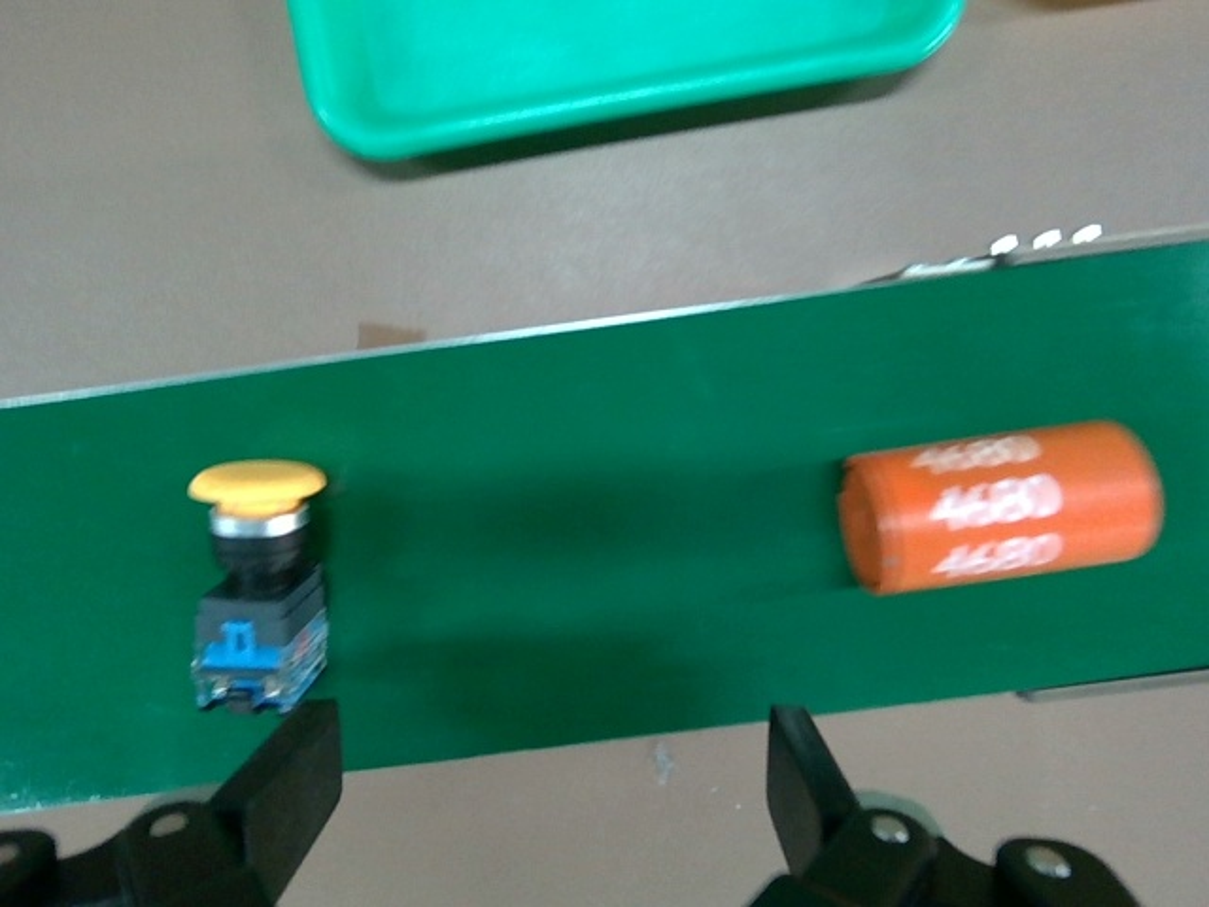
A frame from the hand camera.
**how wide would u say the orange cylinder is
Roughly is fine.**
About 4 cm

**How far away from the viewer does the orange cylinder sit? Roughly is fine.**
About 22 cm

